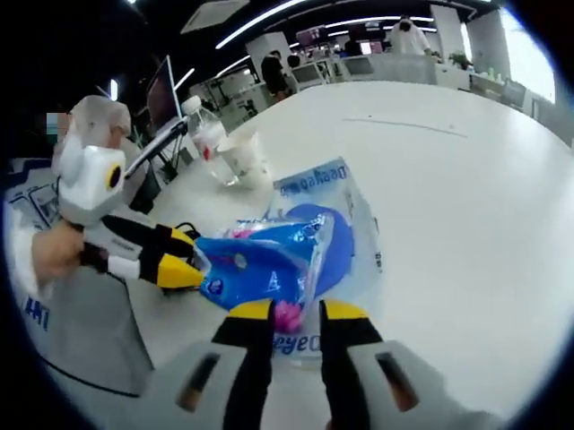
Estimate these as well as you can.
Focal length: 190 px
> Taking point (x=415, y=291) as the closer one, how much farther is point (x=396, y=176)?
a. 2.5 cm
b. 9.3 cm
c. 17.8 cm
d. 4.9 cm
b
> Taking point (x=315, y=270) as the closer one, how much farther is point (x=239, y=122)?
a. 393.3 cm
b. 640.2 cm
a
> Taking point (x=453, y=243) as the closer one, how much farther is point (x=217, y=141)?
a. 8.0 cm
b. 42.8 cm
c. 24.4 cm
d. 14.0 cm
d
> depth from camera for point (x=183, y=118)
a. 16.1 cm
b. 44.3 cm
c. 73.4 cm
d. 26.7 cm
b
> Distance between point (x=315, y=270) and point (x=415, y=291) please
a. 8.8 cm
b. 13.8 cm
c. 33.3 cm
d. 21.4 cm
a
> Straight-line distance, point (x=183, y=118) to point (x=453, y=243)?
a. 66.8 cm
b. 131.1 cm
a
